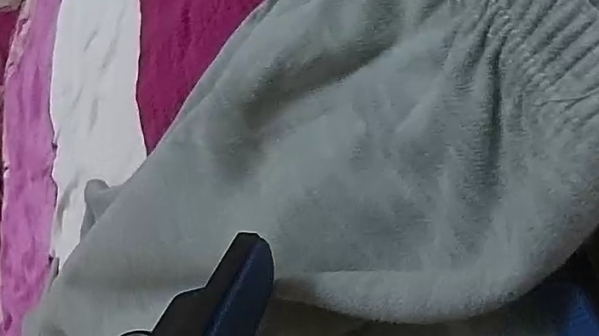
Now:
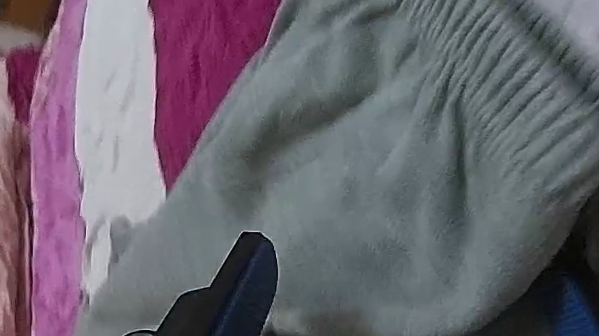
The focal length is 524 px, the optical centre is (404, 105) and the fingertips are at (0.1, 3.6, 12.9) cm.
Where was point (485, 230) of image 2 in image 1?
[528, 190]
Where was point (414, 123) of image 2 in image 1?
[444, 77]
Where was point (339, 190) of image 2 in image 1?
[350, 148]
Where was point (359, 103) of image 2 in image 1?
[376, 56]
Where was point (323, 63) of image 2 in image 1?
[338, 13]
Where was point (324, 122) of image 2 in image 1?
[334, 77]
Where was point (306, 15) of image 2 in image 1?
out of view
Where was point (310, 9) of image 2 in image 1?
out of view
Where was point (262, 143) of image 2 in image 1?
[263, 97]
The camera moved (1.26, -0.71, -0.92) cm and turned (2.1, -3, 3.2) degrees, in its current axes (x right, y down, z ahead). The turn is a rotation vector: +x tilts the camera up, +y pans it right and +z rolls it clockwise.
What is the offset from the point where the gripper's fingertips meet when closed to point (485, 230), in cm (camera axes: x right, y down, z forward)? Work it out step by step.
Same point in image 1: (528, 190)
Lens distortion: small
Without the rotation = (528, 190) rotated by (-2.1, 3, -3.2) degrees = (563, 203)
Disparity in x = 563 − 485 = 78 px
Pixels from centre = 563 − 404 = 159 px
Depth = (focal length × move right − pixels from centre × move ahead) ÷ disparity = (524 × 1.26 − 159 × (-0.92)) ÷ 78 = (660.24 − (-146.28)) ÷ 78 = 806.52 ÷ 78 = 10.3 cm
Right of the camera = (x − centre x) × depth ÷ focal length = (485 − 404) × 10.3 ÷ 524 = 1.6 cm
Down from the camera = (y − centre y) × depth ÷ focal length = (230 − 105) × 10.3 ÷ 524 = 2.5 cm
Offset = (right, down, depth) − fingertips = (1.6, 2.5, 10.3) − (0.1, 3.6, 12.9) = (1.5, -1.1, -2.6) cm
Is that point where the fingertips would close? maybe
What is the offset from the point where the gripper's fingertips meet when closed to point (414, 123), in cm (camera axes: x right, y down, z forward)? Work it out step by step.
Same point in image 1: (444, 77)
Lens distortion: small
Without the rotation = (444, 77) rotated by (-2.1, 3, -3.2) degrees = (471, 93)
Disparity in x = 471 − 414 = 57 px
Pixels from centre = 471 − 404 = 67 px
Depth = (focal length × move right − pixels from centre × move ahead) ÷ disparity = (524 × 1.26 − 67 × (-0.92)) ÷ 57 = (660.24 − (-61.64)) ÷ 57 = 721.88 ÷ 57 = 12.7 cm
Right of the camera = (x − centre x) × depth ÷ focal length = (414 − 404) × 12.7 ÷ 524 = 0.2 cm
Down from the camera = (y − centre y) × depth ÷ focal length = (123 − 105) × 12.7 ÷ 524 = 0.4 cm
Offset = (right, down, depth) − fingertips = (0.2, 0.4, 12.7) − (0.1, 3.6, 12.9) = (0.1, -3.2, -0.2) cm
Is that point where the fingertips would close? no
